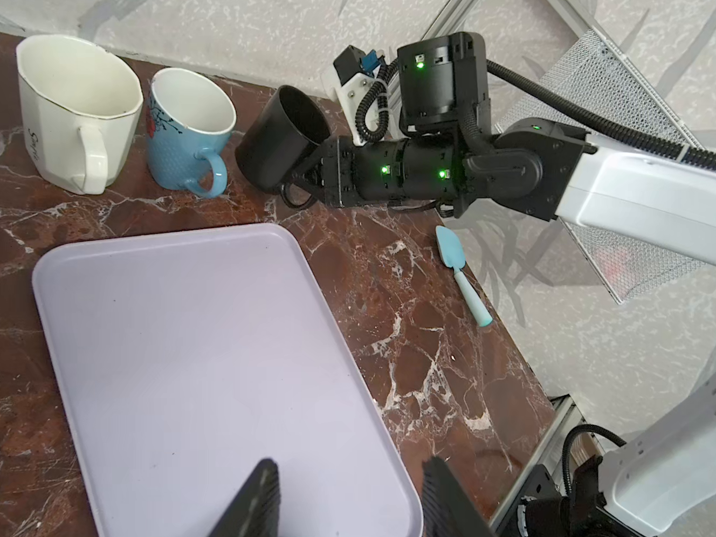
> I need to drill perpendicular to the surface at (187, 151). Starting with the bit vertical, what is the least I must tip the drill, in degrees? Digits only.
84
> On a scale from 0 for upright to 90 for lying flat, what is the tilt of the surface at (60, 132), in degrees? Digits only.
3
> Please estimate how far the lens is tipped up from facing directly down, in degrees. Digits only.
49
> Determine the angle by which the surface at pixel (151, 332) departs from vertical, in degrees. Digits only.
88
